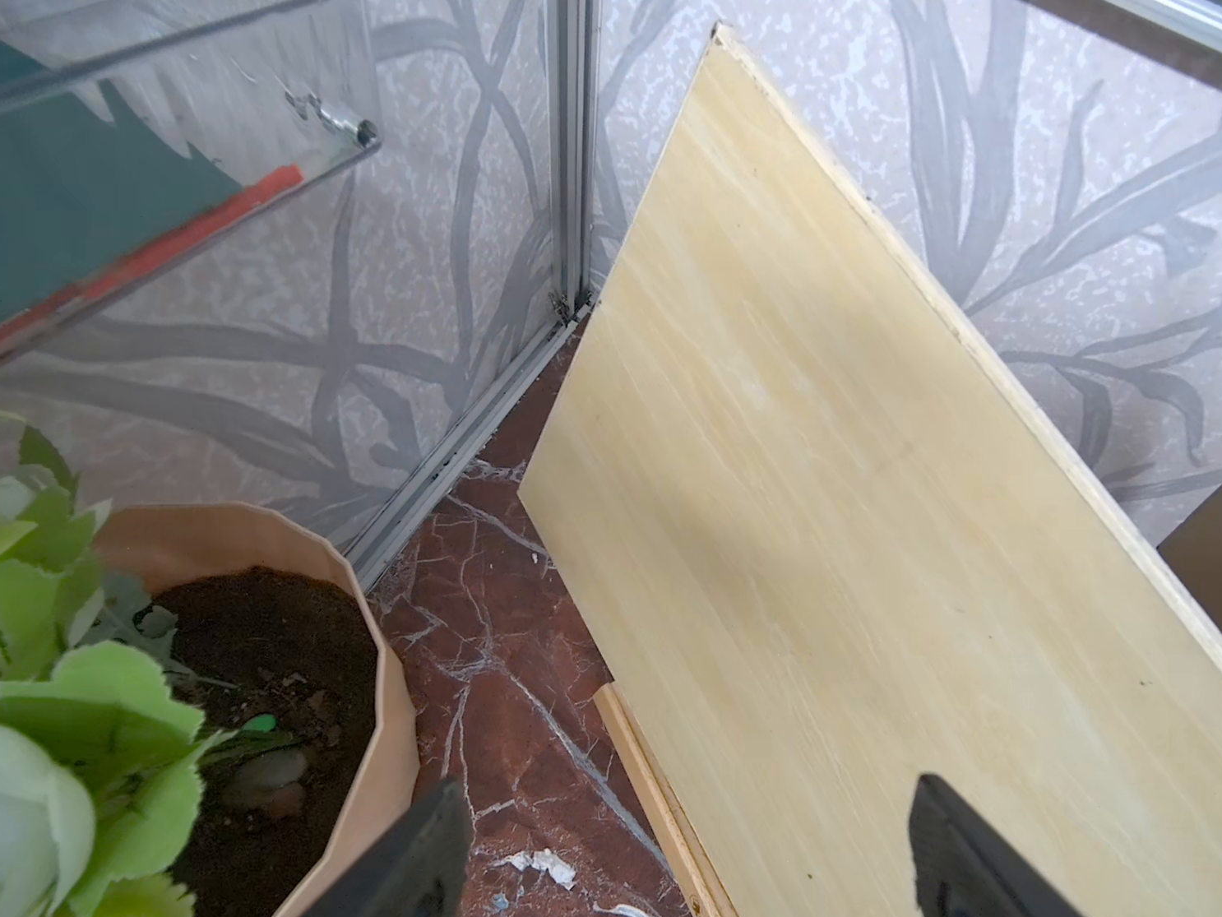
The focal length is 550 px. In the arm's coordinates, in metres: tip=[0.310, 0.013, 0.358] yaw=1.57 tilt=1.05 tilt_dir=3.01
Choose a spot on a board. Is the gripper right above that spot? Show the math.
Board: pixel (870, 590)
Where the gripper would land: (581, 852)
Gap right in the picture ≈ 0.084 m
Gap up in the picture ≈ 0.072 m
Picture right, in the arm's axes = (cos(yaw), sin(yaw)) = (cos(1.57), sin(1.57)) = (0.001, 1.000)
Picture up, in the arm's axes = (-sin(yaw), cos(yaw)) = (-1.000, 0.001)
Move = gap right × picture right + gap up × picture up = 0.084 × (0.001, 1.000) + 0.072 × (-1.000, 0.001) = (-0.072, 0.084) m
Goal = tip + move = (0.310, 0.013) + (-0.072, 0.084) = (0.238, 0.097) m
Distance to move = √((-0.072)² + 0.084²) = 0.111 m
Lined up (within 0.02 m)? 0.111 ≥ 0.02, so no
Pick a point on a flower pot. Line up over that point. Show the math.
Flower pot: pixel (174, 546)
Where the gripper would land: (581, 852)
Gap right in the picture ≈ -0.225 m
Gap up in the picture ≈ 0.122 m
Picture right, in the arm's axes = (cos(yaw), sin(yaw)) = (cos(1.57), sin(1.57)) = (0.001, 1.000)
Picture up, in the arm's axes = (-sin(yaw), cos(yaw)) = (-1.000, 0.001)
Move = gap right × picture right + gap up × picture up = -0.225 × (0.001, 1.000) + 0.122 × (-1.000, 0.001) = (-0.122, -0.225) m
Goal = tip + move = (0.310, 0.013) + (-0.122, -0.225) = (0.188, -0.212) m
Distance to move = √((-0.122)² + (-0.225)²) = 0.256 m
Lined up before moving (within 0.02 m)? 0.256 ≥ 0.02, so no
